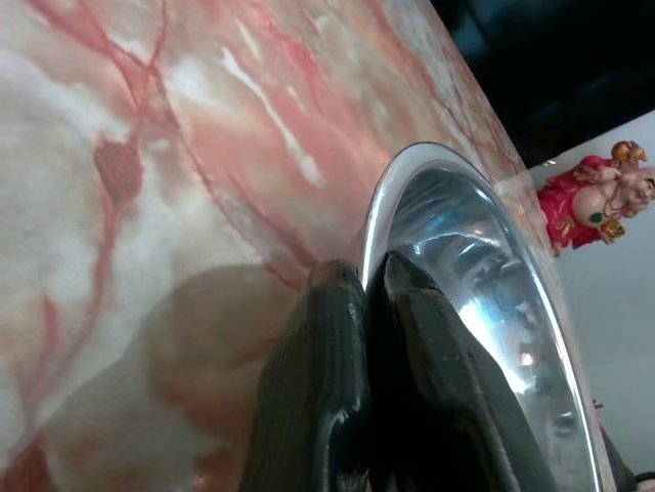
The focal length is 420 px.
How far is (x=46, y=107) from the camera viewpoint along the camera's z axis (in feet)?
0.38

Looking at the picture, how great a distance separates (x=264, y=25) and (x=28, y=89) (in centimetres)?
14.8

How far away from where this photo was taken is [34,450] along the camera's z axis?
0.272 feet

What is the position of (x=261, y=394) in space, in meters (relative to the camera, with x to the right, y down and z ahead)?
(-0.011, 0.023, 0.065)

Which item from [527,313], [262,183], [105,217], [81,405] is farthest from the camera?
[527,313]

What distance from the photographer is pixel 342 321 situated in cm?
6.6

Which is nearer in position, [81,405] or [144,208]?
[81,405]

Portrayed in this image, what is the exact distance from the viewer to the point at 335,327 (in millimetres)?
65

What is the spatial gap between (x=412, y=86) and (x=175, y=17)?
0.965 ft

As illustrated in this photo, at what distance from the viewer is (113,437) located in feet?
0.31

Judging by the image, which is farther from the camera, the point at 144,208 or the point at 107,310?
the point at 144,208

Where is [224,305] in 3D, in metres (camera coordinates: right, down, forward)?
(-0.034, 0.019, 0.133)

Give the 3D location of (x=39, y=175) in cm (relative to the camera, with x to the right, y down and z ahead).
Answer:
(-7.5, -1.8, 10.6)

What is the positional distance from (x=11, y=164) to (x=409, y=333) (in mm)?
105

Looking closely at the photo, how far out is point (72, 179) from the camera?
0.11 metres

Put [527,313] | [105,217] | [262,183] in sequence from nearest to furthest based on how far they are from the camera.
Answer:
1. [105,217]
2. [262,183]
3. [527,313]

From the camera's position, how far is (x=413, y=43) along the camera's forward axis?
0.50 metres

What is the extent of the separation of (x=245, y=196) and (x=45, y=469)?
4.14 inches

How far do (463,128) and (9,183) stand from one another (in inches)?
20.11

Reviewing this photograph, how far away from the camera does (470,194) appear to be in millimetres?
180

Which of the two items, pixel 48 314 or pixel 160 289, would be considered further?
pixel 160 289

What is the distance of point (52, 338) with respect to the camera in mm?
93

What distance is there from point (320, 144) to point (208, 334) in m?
0.13
